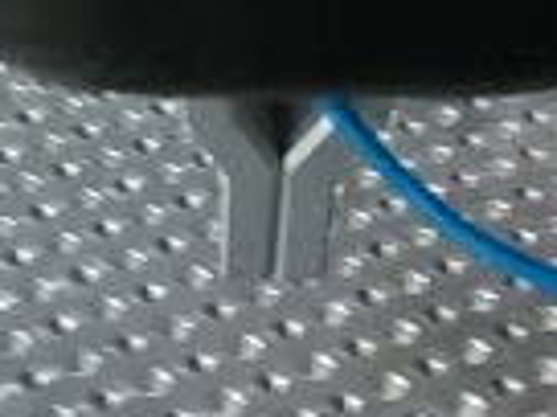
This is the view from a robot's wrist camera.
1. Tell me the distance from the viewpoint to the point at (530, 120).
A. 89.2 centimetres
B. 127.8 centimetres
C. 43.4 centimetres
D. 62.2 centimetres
C
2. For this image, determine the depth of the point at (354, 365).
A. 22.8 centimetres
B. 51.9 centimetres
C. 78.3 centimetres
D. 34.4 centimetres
D
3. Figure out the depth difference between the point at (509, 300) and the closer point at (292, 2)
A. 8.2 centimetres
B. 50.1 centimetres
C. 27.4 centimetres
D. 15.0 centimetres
C
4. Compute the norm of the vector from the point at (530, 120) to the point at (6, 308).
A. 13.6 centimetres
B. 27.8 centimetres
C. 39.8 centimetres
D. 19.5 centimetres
D
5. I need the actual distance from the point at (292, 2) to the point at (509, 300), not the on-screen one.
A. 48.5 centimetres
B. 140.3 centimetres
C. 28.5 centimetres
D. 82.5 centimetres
C
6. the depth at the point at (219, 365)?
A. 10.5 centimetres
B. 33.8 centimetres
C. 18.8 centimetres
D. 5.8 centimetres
B
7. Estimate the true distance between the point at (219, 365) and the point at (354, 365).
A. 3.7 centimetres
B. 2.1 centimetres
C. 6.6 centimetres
A
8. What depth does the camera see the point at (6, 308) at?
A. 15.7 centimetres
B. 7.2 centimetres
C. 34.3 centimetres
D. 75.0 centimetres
C
